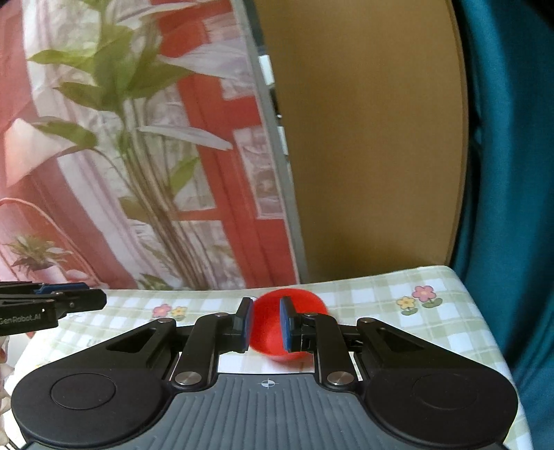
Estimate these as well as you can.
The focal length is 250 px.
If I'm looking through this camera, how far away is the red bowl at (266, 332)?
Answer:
0.359 meters
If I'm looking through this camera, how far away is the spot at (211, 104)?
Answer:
0.316 meters
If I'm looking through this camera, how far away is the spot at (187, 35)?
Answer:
0.253 meters
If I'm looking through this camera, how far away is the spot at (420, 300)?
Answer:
0.348 meters
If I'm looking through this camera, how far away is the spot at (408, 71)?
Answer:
0.258 meters
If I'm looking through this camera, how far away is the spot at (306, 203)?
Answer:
0.402 meters
